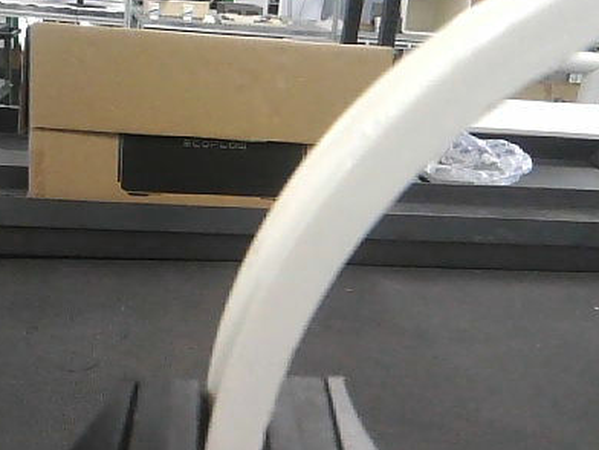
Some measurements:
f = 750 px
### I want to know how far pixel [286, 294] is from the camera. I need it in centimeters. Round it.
It's roughly 9 centimeters from the lens.

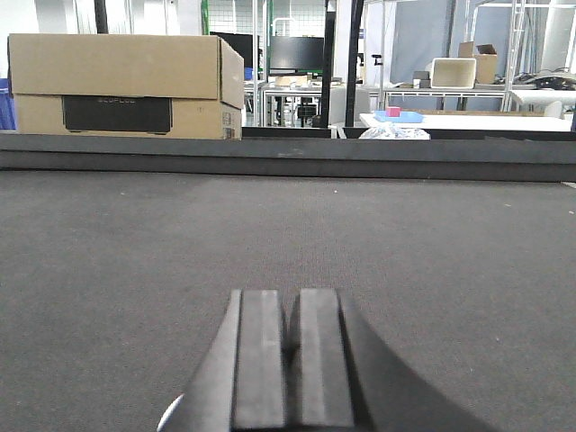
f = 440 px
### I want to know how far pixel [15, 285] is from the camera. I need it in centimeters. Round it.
It's roughly 49 centimeters from the lens.

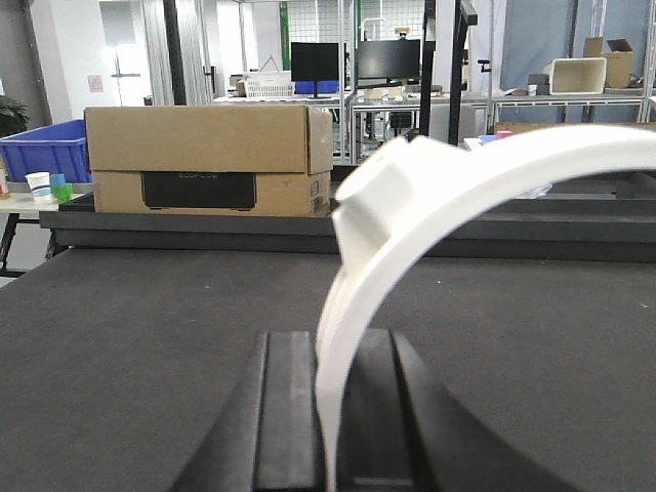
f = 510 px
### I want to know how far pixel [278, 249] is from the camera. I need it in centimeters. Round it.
It's roughly 102 centimeters from the lens.

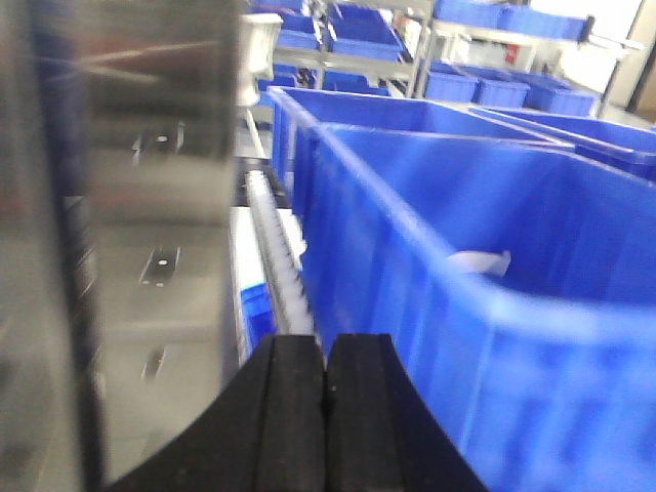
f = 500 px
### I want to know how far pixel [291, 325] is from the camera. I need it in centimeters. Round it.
It's roughly 52 centimeters from the lens.

